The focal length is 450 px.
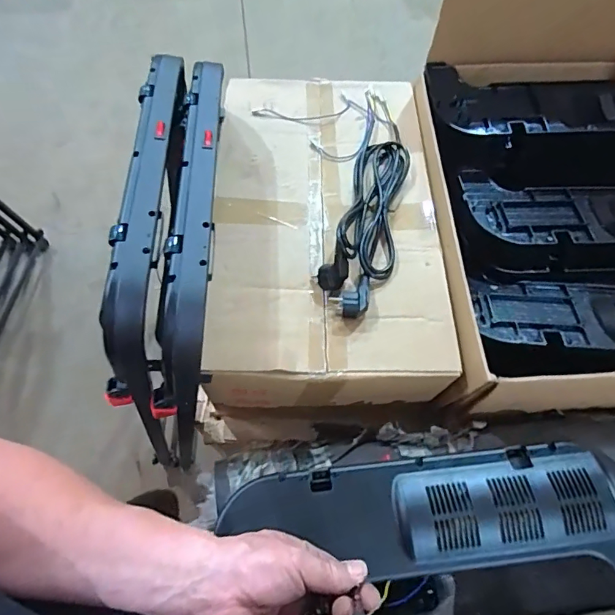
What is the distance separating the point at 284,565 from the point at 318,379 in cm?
21.5

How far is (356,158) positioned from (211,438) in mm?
528

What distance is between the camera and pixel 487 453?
0.56 metres

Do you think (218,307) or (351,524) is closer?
(351,524)

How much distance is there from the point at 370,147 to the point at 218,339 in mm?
401

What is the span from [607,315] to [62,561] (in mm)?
717

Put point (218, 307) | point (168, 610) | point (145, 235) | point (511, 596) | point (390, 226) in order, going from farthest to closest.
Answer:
point (511, 596)
point (390, 226)
point (218, 307)
point (145, 235)
point (168, 610)

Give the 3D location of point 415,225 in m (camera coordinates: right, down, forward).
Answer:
(0.160, -0.127, 0.671)

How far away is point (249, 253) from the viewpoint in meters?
0.64

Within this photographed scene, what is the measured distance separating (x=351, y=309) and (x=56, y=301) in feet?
5.02

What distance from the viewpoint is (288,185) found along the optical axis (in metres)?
0.70

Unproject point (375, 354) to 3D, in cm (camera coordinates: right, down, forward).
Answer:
(8.7, 5.8, 60.2)

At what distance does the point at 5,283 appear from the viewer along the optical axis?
1.66 meters

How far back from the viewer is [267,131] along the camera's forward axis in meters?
0.73

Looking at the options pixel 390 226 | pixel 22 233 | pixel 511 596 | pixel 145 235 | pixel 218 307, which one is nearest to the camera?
pixel 145 235

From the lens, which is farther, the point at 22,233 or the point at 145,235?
the point at 22,233

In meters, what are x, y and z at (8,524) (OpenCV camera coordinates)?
(-0.235, 0.167, 0.368)

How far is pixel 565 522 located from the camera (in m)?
0.53

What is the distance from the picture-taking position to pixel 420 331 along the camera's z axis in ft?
2.00

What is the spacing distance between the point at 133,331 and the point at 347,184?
0.39m

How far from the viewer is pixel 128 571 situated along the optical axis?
384 mm

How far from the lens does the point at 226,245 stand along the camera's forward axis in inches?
25.28

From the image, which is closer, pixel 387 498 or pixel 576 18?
pixel 387 498
